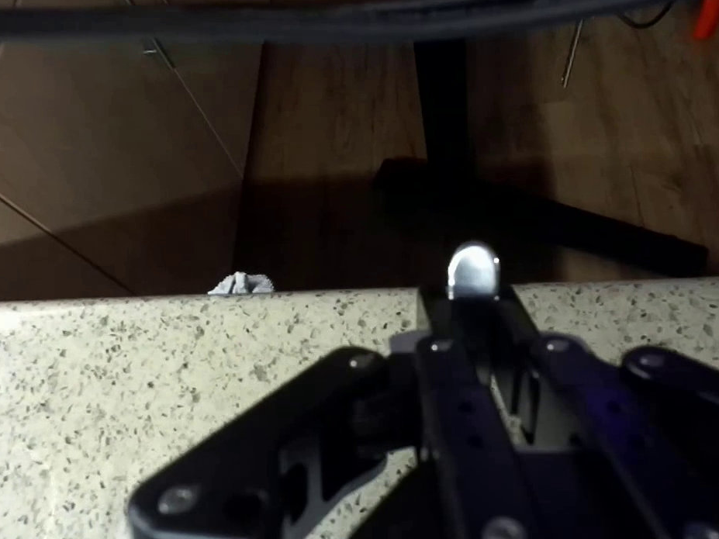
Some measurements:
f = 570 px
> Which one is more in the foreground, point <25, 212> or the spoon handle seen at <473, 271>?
spoon handle seen at <473, 271>
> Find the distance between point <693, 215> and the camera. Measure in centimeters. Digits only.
115.1
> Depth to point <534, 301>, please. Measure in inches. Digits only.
10.7
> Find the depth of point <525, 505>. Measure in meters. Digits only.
0.073
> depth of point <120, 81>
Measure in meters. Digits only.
0.806
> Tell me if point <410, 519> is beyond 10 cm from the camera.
Nope.
